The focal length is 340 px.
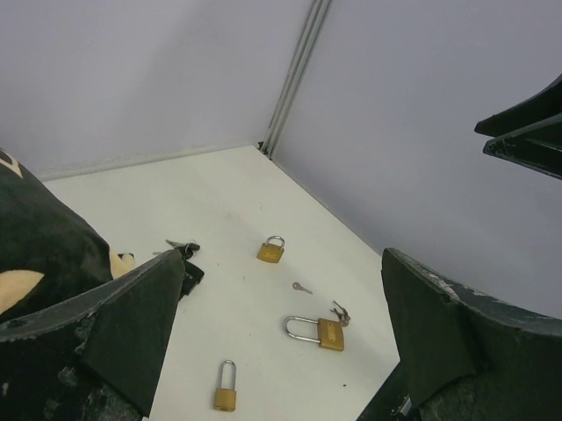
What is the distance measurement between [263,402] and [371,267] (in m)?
0.428

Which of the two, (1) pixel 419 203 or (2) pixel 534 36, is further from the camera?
(1) pixel 419 203

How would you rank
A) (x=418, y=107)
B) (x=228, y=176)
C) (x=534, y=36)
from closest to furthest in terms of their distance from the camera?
(x=534, y=36) → (x=418, y=107) → (x=228, y=176)

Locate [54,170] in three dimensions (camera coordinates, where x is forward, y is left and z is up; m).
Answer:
(0.677, 0.465, 0.079)

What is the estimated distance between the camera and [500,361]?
6.7cm

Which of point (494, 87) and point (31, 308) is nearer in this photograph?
point (31, 308)

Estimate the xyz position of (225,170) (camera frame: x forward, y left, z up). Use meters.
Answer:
(0.920, 0.164, 0.105)

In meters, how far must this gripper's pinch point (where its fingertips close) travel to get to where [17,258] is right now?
0.395

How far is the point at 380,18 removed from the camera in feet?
2.604

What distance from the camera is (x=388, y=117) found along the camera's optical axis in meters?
0.846

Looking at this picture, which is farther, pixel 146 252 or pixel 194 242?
pixel 194 242

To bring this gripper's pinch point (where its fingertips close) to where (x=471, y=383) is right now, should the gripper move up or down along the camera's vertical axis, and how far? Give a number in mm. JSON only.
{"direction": "down", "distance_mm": 20}

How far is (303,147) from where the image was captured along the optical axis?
1.044m

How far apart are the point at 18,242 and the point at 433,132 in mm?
792

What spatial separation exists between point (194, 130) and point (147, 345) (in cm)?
82.7

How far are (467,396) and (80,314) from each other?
3.63 inches

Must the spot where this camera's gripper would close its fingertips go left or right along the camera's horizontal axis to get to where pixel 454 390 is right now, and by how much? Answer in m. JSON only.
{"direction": "right", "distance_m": 0.044}

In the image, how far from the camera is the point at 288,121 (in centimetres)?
105.6

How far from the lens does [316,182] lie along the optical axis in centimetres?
104.8

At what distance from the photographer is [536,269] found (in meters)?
0.724

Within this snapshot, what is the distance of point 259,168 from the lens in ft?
3.229

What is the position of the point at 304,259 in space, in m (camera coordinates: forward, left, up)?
(0.771, -0.040, -0.111)

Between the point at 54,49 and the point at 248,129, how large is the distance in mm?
546

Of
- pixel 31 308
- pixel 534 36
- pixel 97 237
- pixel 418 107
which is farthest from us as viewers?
pixel 418 107

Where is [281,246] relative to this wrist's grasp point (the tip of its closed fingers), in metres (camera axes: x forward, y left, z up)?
(0.566, 0.008, -0.056)

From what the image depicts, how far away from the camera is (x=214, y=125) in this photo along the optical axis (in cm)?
91.7

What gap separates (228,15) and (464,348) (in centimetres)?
80.3
